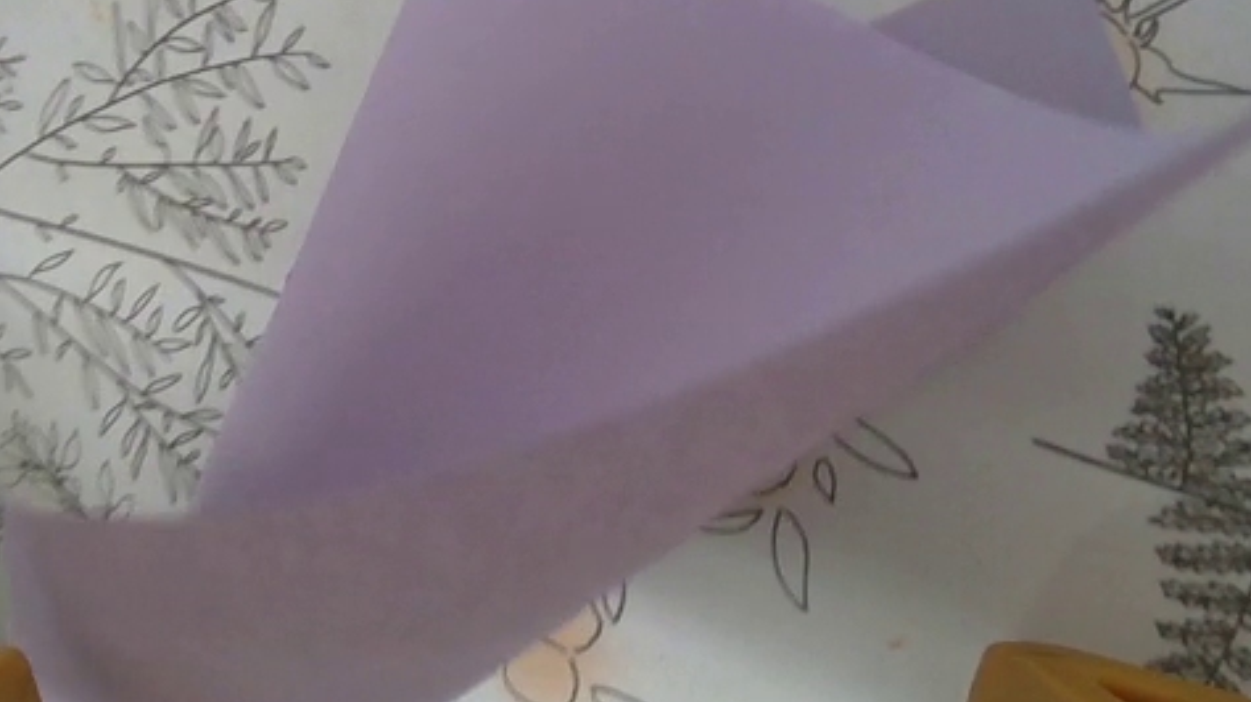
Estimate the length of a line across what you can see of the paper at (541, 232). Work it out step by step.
Physical span ≈ 6.7 cm
Edges: (397, 24), (731, 506)
Apparent span = √((731 - 397)² + (506 - 24)²) = 586 px
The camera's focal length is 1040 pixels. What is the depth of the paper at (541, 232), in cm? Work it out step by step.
Distance from the camera = focal length · physical span / apparent span = 1040 · 6.7 / 586 = 11.9 cm
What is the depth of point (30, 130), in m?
0.149
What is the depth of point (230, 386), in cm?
13.8
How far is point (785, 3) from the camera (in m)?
0.104
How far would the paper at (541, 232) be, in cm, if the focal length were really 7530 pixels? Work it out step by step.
Distance from the camera = focal length · physical span / apparent span = 7530 · 6.7 / 586 = 86.1 cm
